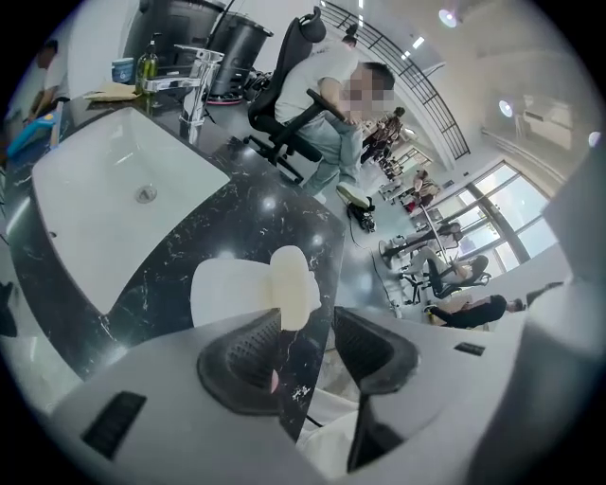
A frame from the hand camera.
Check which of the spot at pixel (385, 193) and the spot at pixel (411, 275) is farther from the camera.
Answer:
spot at pixel (385, 193)
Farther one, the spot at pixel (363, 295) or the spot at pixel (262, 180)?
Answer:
spot at pixel (363, 295)
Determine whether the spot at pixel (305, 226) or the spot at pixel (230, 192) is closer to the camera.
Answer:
spot at pixel (230, 192)
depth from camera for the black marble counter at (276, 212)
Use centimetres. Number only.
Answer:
27.4
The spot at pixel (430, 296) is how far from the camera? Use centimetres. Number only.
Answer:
217.6
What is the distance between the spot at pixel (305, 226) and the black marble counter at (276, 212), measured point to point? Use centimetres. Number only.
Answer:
7.2
